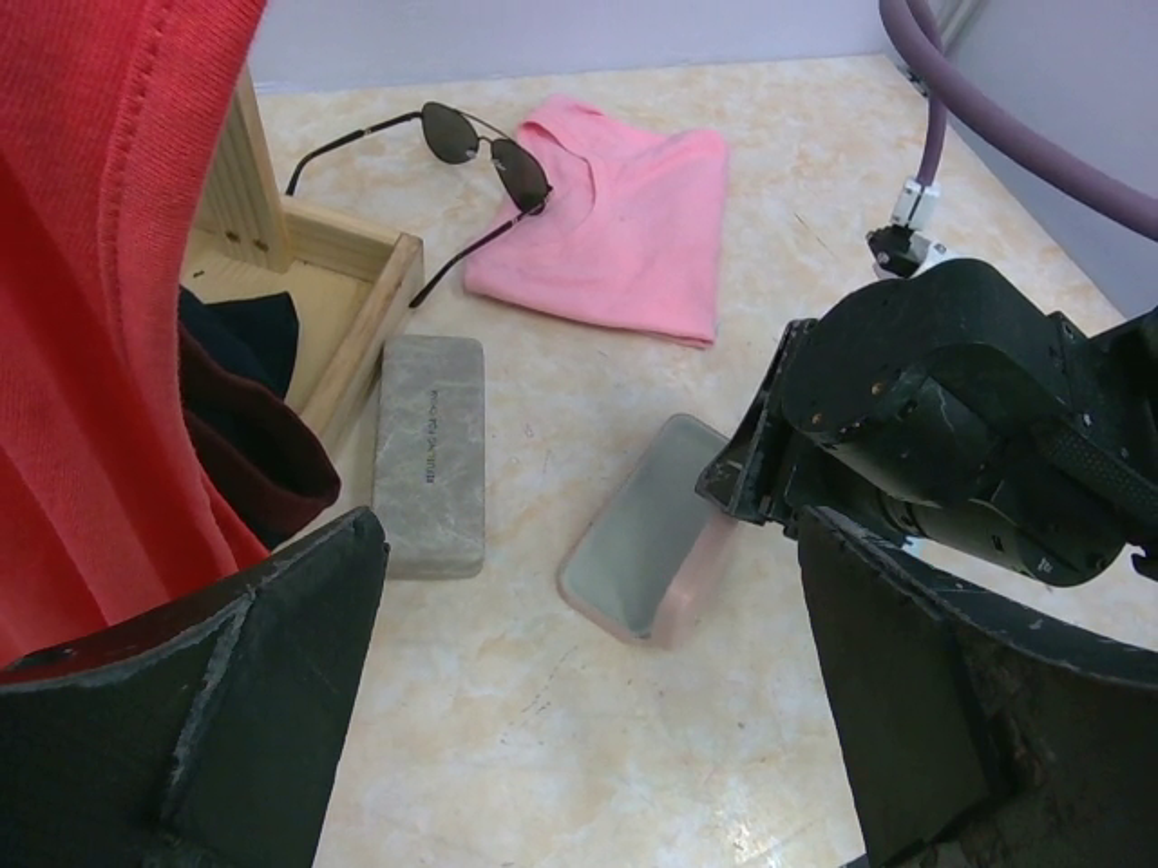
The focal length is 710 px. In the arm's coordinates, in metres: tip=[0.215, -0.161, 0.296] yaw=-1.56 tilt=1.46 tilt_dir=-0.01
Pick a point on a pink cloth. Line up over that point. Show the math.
Pink cloth: pixel (621, 252)
Spot straight below the gripper: (507, 753)
Offset right in the picture ~ 0.062 m
Offset up in the picture ~ 0.366 m
Picture right, in the arm's axes = (cos(yaw), sin(yaw)) = (cos(-1.56), sin(-1.56)) = (0.011, -1.000)
Picture up, in the arm's axes = (-sin(yaw), cos(yaw)) = (1.000, 0.011)
Move = offset right * picture right + offset up * picture up = 0.062 * (0.011, -1.000) + 0.366 * (1.000, 0.011) = (0.367, -0.058) m
New position = tip + move = (0.215, -0.161) + (0.367, -0.058) = (0.582, -0.219) m
Length of the move = sqrt(0.367**2 + (-0.058)**2) = 0.372 m
Lined up before the move (within 0.02 m)? 0.372 >= 0.02, so no
